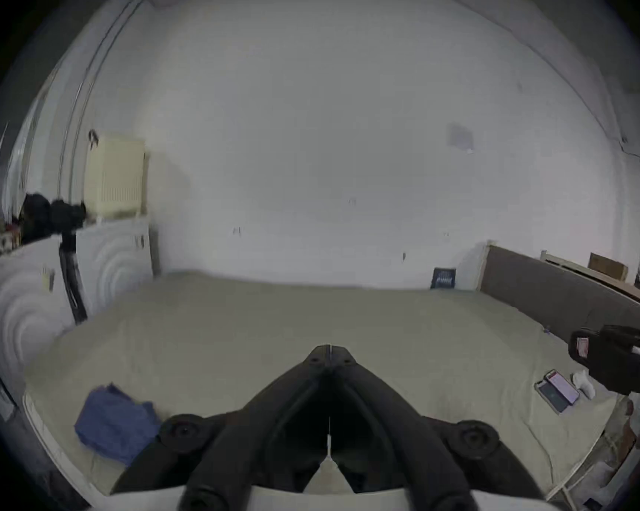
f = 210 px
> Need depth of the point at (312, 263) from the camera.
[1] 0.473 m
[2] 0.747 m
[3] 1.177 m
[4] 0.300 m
3
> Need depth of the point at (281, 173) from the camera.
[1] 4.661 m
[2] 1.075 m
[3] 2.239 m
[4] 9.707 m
2
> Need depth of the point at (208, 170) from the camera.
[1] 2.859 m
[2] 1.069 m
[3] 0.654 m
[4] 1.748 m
2
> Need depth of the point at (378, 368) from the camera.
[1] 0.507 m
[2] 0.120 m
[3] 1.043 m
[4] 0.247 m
1
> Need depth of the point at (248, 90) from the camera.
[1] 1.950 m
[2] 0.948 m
2
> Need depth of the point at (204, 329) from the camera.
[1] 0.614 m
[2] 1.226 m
1
